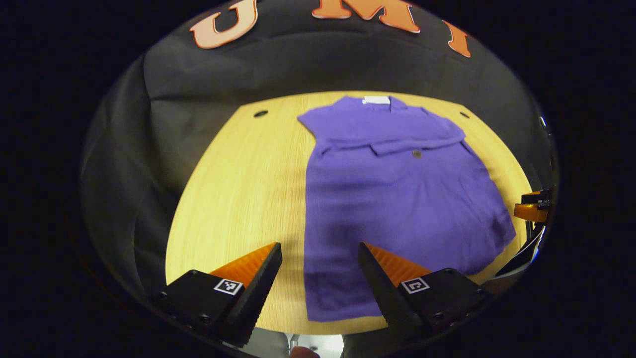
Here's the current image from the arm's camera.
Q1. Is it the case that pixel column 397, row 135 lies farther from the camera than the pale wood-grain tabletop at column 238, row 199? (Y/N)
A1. Y

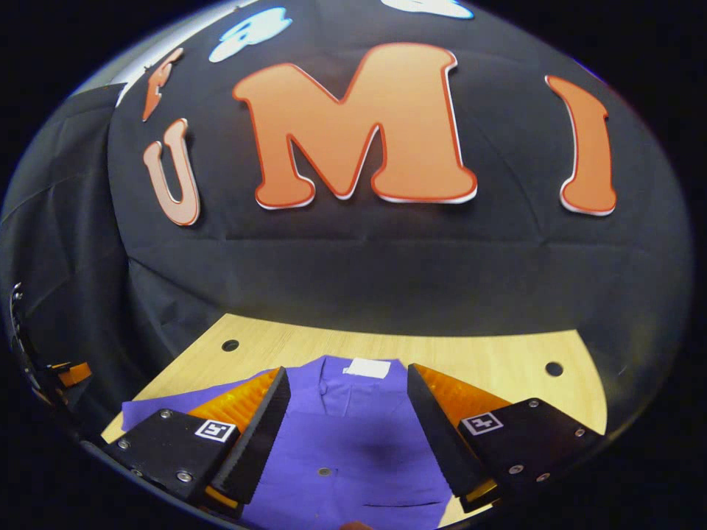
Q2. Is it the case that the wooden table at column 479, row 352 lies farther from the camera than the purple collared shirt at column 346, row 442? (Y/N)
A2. Y

